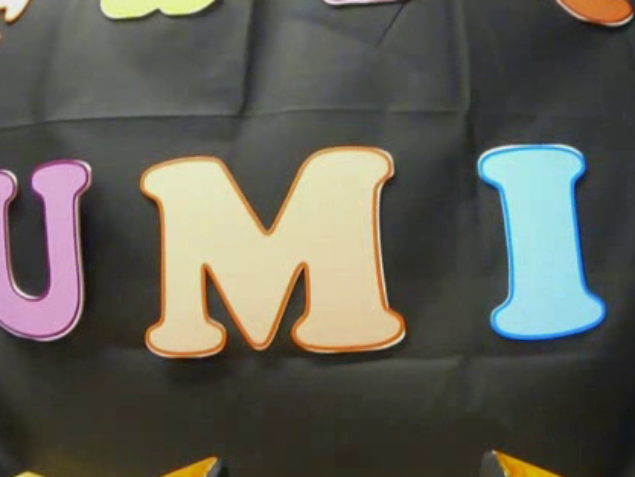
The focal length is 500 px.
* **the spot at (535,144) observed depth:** 25.7 in.
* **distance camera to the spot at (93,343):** 26.5 in.
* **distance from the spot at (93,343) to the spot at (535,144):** 29.1 in.
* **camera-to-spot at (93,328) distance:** 26.4 in.
